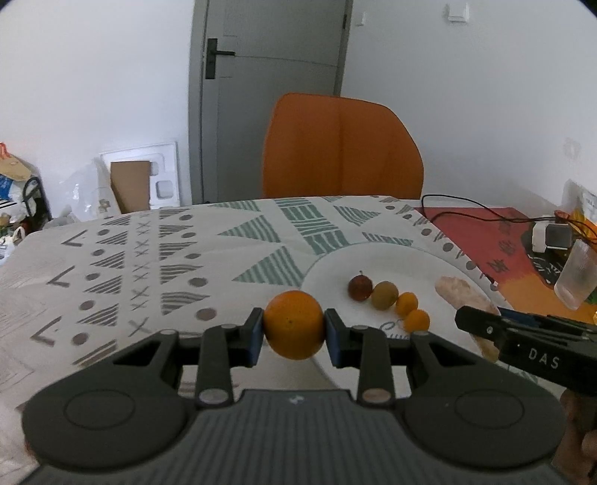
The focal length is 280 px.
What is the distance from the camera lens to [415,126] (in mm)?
1033

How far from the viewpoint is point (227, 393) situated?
0.201 ft

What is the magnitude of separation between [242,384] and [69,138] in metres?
1.711

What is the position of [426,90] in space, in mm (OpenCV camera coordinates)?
(534, -653, 916)

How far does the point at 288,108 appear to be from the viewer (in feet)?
2.000

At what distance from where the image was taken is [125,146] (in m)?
1.272

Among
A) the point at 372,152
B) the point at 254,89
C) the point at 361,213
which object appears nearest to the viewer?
the point at 361,213

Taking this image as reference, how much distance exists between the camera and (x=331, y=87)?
148.4 centimetres

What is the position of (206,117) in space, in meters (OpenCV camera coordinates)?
(-0.500, -0.731, 1.356)

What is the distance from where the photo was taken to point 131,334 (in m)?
0.205

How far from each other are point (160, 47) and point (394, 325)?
5.247ft

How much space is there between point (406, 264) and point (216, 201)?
1542 millimetres

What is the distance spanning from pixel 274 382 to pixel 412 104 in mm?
1212

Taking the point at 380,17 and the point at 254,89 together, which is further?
the point at 254,89

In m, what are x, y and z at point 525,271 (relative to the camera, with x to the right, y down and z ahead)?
(0.417, 0.039, 0.376)

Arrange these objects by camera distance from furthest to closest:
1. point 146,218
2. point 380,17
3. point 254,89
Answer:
point 254,89 → point 380,17 → point 146,218

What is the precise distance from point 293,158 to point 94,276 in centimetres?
49.5

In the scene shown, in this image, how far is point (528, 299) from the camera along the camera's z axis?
1.026ft

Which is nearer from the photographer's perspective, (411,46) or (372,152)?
(372,152)

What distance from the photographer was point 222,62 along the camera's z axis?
3.959 feet

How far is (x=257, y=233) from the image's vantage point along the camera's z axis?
35.7cm

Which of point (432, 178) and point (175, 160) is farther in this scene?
point (175, 160)

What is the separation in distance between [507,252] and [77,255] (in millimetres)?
702
